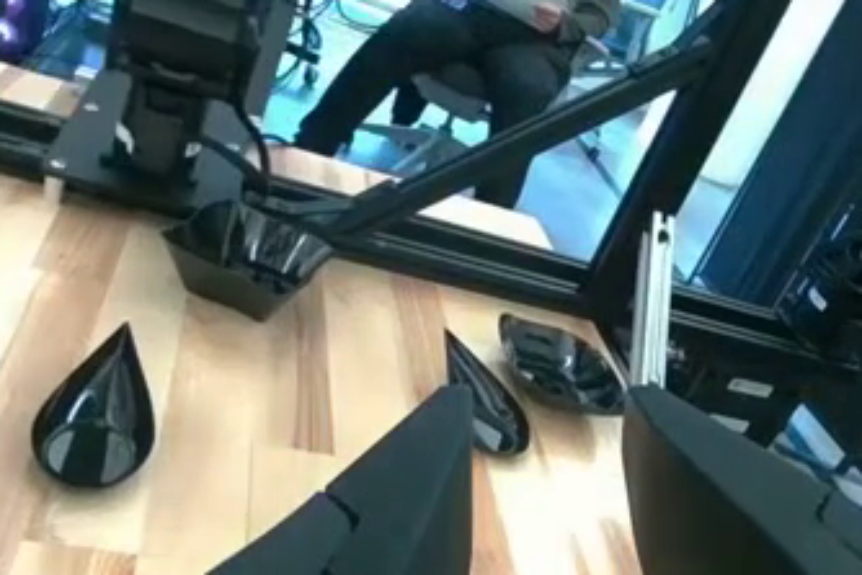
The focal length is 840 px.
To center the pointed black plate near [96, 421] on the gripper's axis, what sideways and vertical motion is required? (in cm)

left 18.0 and down 12.8

